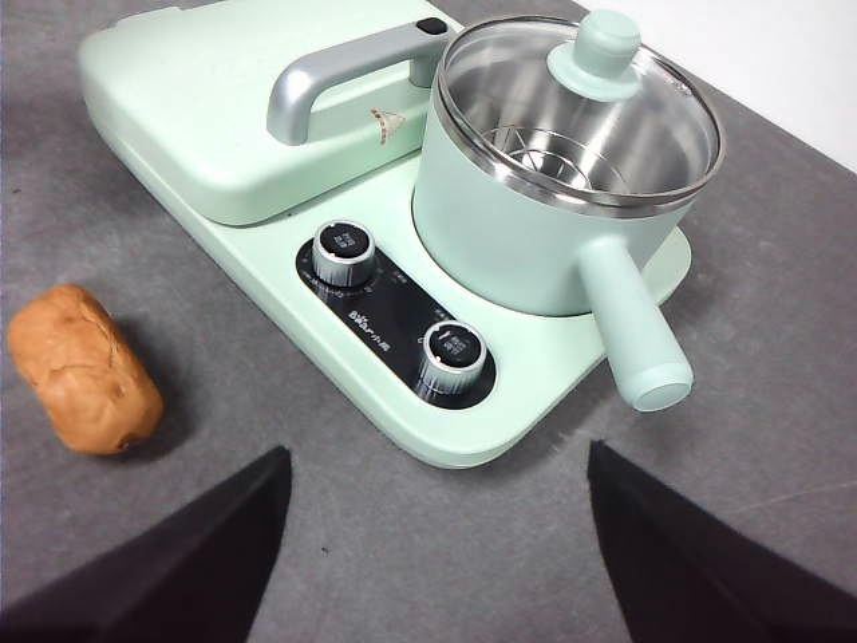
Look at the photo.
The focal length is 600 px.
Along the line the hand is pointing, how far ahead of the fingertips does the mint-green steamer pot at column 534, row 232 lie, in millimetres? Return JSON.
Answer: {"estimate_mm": 190}
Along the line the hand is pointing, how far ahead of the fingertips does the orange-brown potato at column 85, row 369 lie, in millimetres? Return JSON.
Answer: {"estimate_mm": 155}
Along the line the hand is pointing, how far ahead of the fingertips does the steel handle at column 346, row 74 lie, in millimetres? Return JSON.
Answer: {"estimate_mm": 261}
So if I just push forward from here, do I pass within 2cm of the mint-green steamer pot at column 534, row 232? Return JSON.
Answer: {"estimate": false}
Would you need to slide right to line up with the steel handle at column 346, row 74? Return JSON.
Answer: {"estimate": false}
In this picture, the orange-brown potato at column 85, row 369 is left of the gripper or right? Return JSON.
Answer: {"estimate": "left"}
